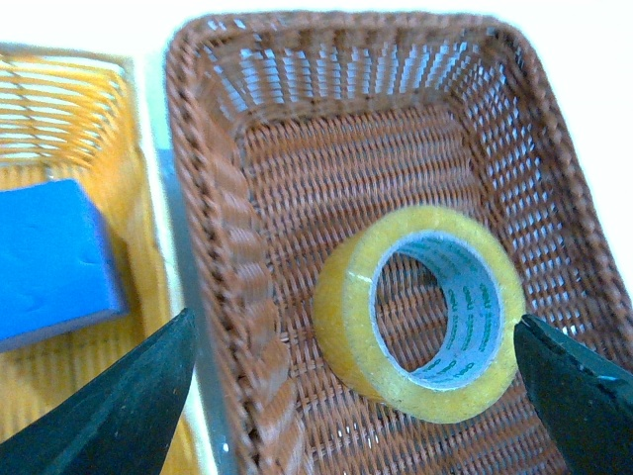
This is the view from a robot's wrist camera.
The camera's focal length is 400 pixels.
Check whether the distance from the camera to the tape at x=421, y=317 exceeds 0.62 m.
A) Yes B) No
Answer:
B
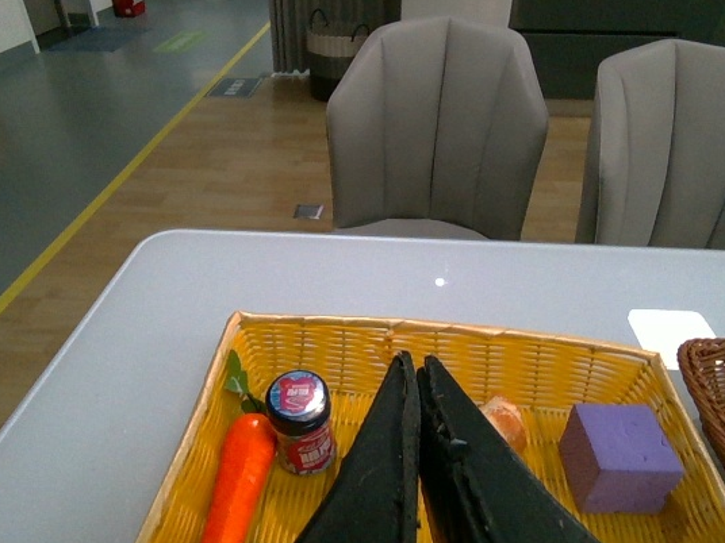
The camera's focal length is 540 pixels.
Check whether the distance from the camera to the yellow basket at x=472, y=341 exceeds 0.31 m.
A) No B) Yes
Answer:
B
